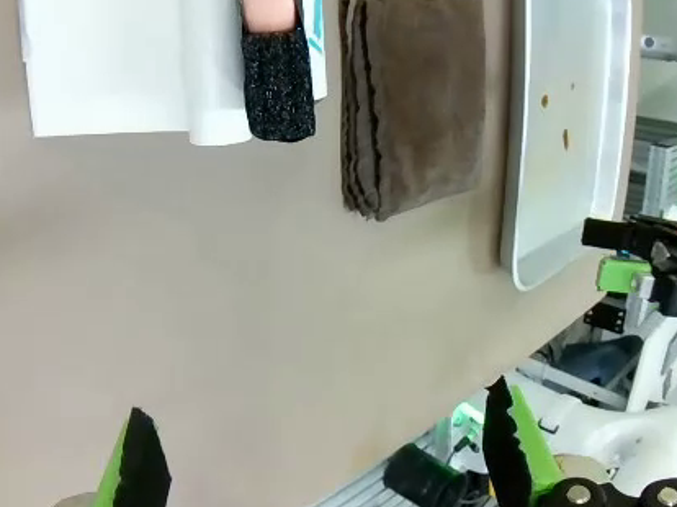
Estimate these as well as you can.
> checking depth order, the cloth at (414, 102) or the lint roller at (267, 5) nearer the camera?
The lint roller
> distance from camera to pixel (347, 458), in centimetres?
52.2 cm
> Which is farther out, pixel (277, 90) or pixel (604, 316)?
Pixel (604, 316)
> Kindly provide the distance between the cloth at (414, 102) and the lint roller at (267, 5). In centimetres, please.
29.7 cm
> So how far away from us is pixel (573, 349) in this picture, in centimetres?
231.7 cm
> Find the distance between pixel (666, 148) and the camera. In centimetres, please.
165.9 cm
